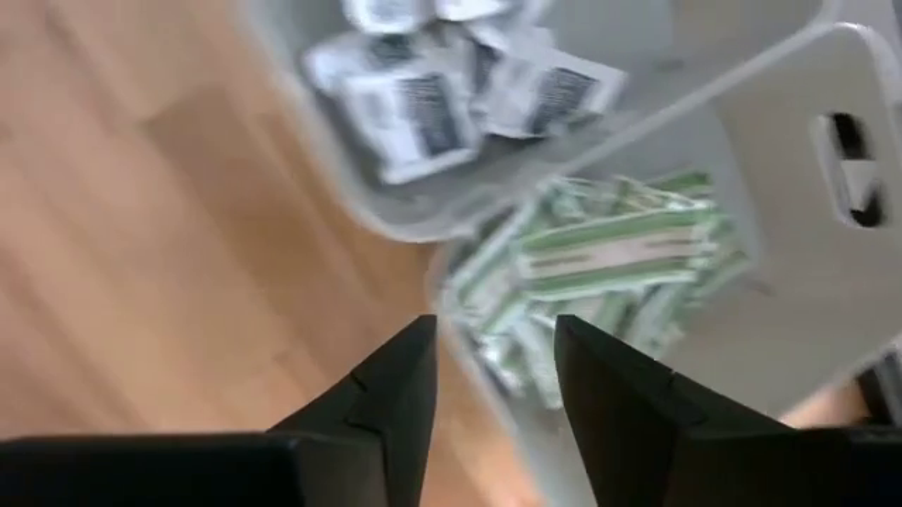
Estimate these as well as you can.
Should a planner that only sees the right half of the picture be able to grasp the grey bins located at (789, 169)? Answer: yes
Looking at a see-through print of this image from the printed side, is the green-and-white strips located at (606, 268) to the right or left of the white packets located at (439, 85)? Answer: right
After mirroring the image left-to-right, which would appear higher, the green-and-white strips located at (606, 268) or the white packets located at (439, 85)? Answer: the white packets
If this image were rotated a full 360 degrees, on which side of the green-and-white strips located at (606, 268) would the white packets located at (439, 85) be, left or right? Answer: left
